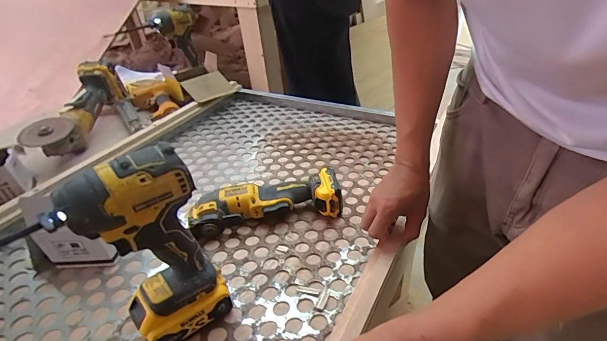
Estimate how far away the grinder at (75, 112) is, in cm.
89.1
